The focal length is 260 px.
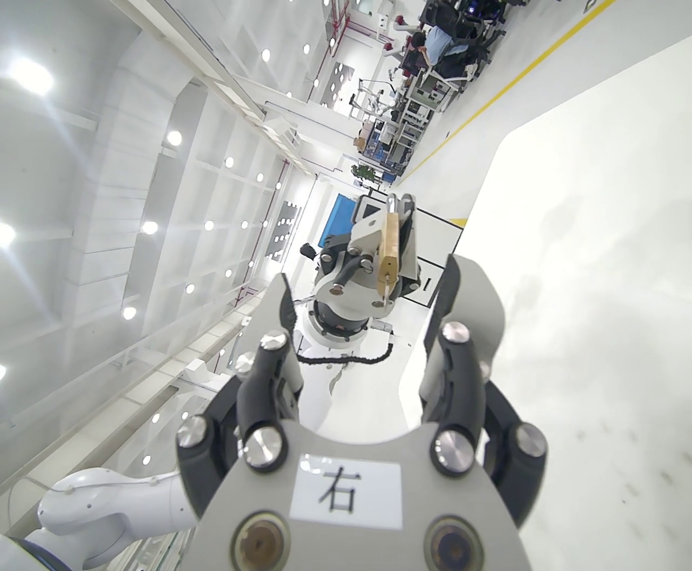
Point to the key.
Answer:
(384, 295)

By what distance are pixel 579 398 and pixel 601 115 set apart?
29.8 centimetres

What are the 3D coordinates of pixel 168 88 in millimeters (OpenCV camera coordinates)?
(-1848, -1828, 2577)

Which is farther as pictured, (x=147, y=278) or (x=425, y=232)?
(x=147, y=278)

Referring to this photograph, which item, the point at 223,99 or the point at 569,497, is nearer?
the point at 569,497

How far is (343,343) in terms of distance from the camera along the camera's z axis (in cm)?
27.6

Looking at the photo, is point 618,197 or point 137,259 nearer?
point 618,197

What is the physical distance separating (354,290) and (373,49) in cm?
691.7

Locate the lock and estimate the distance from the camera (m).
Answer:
(390,244), 0.140 m

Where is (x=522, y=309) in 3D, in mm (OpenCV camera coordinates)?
(205, 52, 292)

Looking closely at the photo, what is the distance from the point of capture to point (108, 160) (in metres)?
2.266

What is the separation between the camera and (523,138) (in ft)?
1.348

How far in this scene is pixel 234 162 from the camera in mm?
4211

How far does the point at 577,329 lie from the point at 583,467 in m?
0.109

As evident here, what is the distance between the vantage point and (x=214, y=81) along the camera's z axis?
298.4cm

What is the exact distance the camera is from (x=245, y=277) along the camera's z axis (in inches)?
221.67

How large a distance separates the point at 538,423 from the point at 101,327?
3964mm

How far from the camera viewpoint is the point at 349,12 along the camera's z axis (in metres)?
5.130

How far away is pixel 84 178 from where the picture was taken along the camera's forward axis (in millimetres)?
2120
